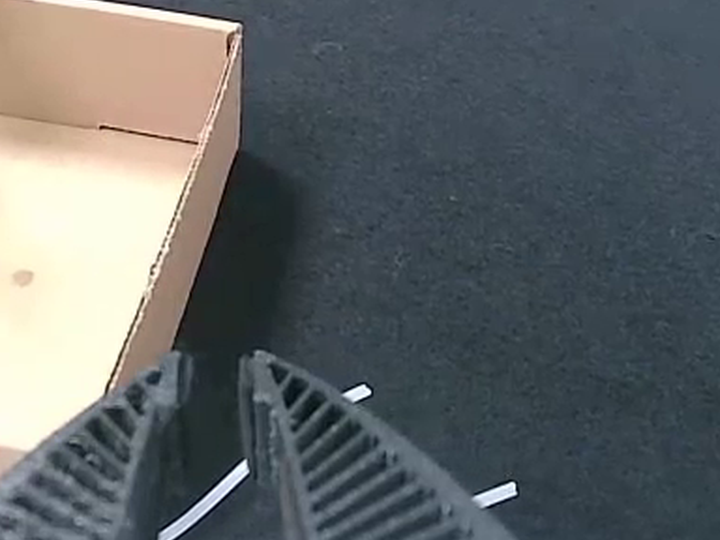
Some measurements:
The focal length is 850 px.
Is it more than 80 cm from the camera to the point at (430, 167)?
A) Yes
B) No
B
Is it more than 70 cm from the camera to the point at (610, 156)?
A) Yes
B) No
B
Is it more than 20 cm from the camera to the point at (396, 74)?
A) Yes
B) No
A
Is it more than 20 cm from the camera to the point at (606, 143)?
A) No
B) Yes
B
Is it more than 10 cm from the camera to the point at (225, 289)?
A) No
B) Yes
B
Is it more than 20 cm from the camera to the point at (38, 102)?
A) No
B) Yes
B
